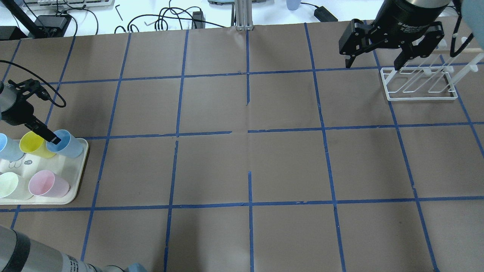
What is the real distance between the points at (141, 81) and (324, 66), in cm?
68.7
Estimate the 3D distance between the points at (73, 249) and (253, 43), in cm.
91.2
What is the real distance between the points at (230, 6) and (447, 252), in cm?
121.9
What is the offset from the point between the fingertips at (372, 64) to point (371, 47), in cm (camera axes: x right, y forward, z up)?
-3.5, -6.8, 0.9
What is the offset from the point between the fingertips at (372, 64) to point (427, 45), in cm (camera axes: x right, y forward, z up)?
5.4, -7.6, 1.0
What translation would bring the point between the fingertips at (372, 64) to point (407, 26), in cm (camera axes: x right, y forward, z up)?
-2.0, -14.0, 1.4
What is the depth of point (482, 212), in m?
0.74
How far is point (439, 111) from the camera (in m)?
0.88
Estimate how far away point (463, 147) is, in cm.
82.8
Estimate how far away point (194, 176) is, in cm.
83.1
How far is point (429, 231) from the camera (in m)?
0.73
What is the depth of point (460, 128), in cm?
85.0
